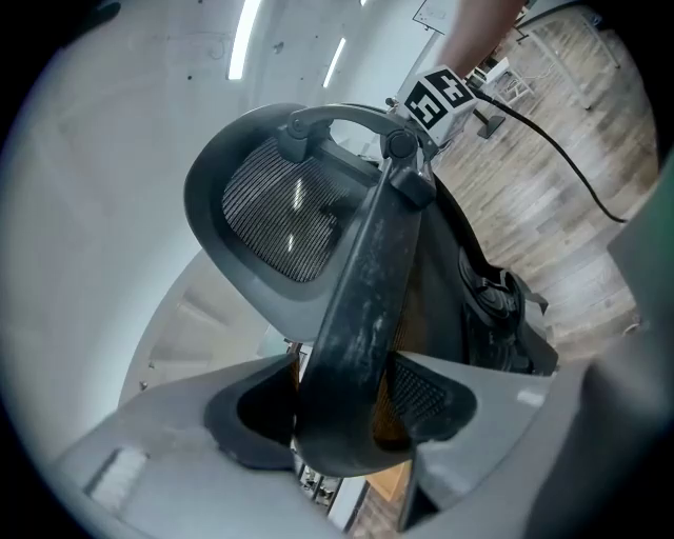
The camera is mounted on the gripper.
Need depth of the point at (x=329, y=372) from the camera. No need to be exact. 9 centimetres or so.
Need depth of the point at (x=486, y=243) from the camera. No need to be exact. 100 centimetres or so.
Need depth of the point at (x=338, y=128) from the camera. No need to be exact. 347 centimetres or so.
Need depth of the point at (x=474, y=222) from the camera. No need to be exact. 121 centimetres or so.
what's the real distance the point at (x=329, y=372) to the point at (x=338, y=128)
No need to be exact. approx 523 centimetres
